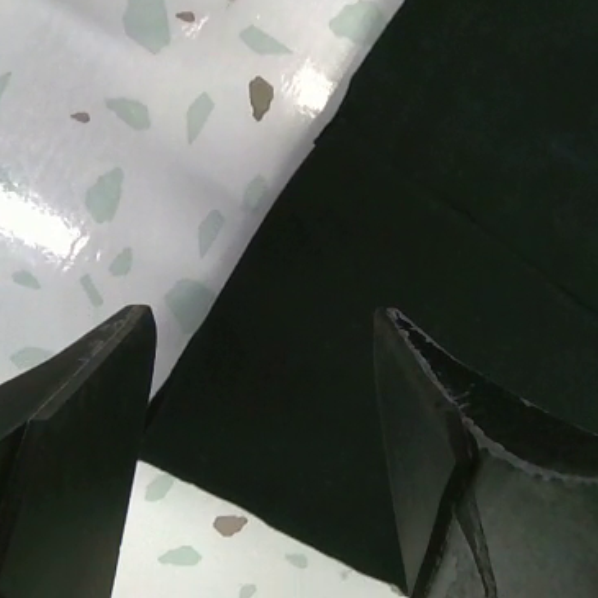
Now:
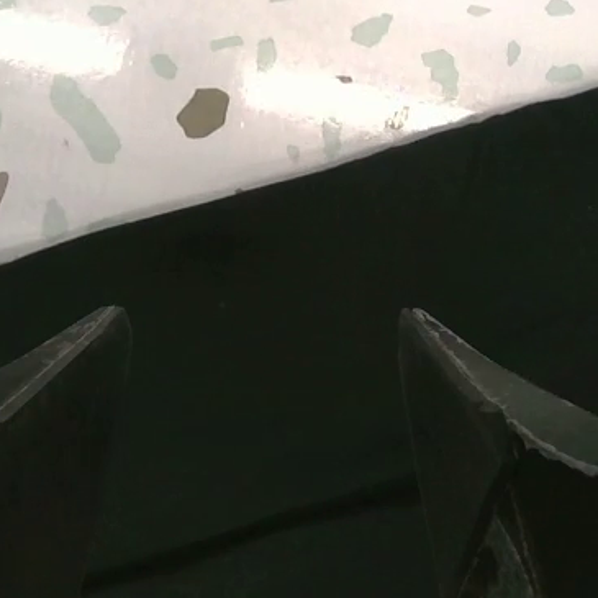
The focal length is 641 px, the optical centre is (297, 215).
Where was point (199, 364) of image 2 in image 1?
[505, 327]
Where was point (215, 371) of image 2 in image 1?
[517, 340]
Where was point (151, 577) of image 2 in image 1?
[351, 527]
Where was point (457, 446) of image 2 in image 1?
on the gripper
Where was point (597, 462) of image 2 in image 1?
on the gripper
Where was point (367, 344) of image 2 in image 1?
out of view
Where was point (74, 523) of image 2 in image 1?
on the gripper
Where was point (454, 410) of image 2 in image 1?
on the gripper
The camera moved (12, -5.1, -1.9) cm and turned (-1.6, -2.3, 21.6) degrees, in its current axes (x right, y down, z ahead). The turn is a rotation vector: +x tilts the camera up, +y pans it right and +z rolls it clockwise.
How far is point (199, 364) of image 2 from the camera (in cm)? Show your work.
In image 1: (505, 327)
Lens distortion: small
Corrected for the turn = (505, 327) rotated by (1.6, 2.3, -21.6) degrees = (556, 220)
Parallax in x = 556 - 199 = 357 px
Pixels from centre = 556 - 297 = 259 px
Depth = (focal length × move right - pixels from centre × move ahead) / parallax = (641 × 12 - 259 × (-1.9)) / 357 = (7692 - (-492.1)) / 357 = 8184.1 / 357 = 22.9 cm
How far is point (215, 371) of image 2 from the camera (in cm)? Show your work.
In image 1: (517, 340)
Lens distortion: small
Corrected for the turn = (517, 340) rotated by (1.6, 2.3, -21.6) degrees = (573, 228)
Parallax in x = 573 - 215 = 358 px
Pixels from centre = 573 - 297 = 276 px
Depth = (focal length × move right - pixels from centre × move ahead) / parallax = (641 × 12 - 276 × (-1.9)) / 358 = (7692 - (-524.4)) / 358 = 8216.4 / 358 = 23.0 cm
